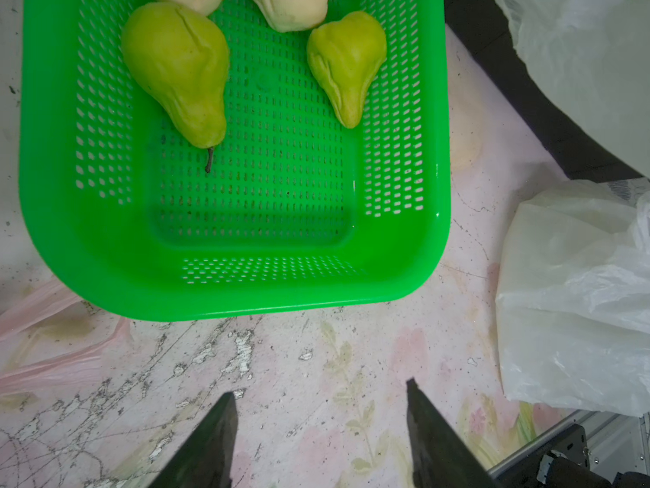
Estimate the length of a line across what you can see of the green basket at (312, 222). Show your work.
Actual span ≈ 26.6 cm
Edge pixels: (20, 155), (448, 155)
Span in the image = 448 - 20 = 428 px
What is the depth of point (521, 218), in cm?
39.8
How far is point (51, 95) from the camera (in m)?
0.141
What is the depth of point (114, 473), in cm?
21.9
